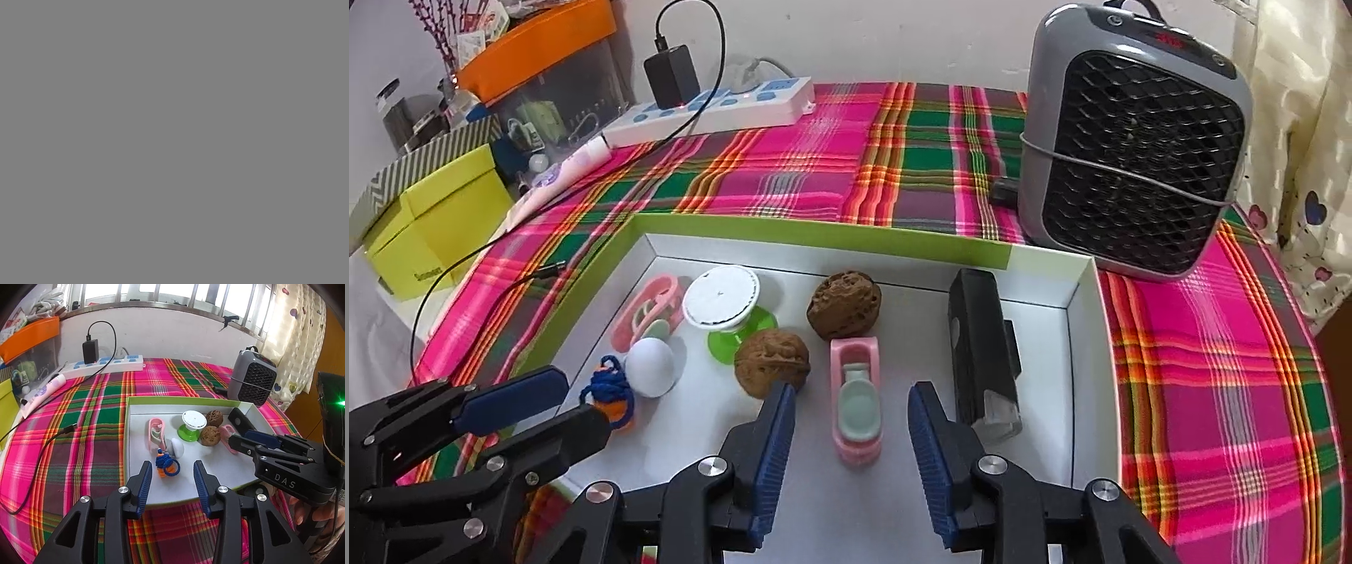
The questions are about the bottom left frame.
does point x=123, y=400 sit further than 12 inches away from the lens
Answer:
no
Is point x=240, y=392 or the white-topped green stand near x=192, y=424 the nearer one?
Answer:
the white-topped green stand near x=192, y=424
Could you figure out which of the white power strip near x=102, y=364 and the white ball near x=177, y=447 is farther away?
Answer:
the white power strip
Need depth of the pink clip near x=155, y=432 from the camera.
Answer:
6.7 inches
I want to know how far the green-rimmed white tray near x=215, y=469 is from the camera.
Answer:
6.4 inches
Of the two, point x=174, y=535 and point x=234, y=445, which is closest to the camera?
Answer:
point x=174, y=535
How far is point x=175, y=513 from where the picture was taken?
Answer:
4.7 inches
